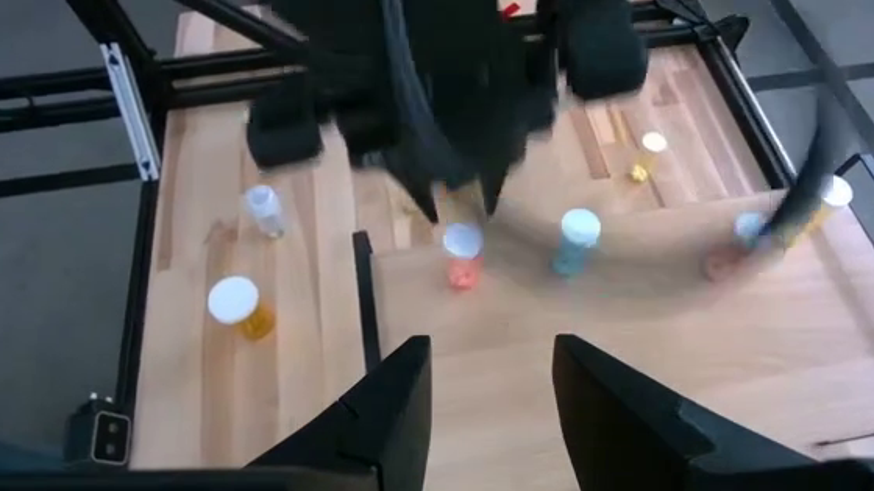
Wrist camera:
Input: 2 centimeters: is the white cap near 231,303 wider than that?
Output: Yes
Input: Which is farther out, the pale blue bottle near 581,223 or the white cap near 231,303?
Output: white cap
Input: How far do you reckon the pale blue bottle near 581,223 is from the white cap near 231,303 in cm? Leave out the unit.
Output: 32.8
